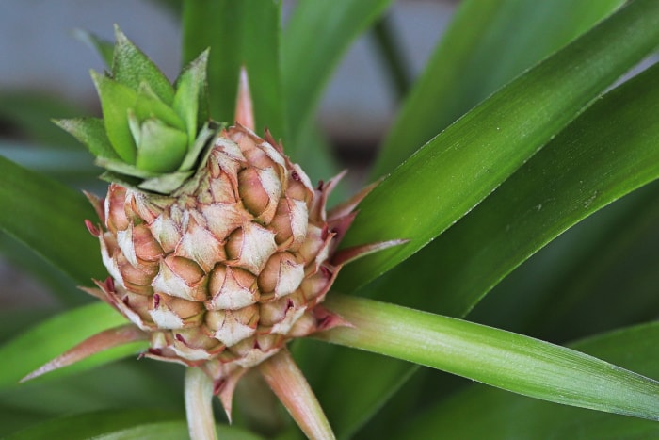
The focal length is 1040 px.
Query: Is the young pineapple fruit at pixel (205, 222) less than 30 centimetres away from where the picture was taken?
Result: no
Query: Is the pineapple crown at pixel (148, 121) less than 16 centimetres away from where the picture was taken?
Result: no
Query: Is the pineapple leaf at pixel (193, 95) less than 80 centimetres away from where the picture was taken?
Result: yes
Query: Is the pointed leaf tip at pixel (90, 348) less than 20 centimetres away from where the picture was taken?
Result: no
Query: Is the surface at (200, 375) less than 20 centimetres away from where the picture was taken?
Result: no
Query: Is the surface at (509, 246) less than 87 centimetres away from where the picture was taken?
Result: yes
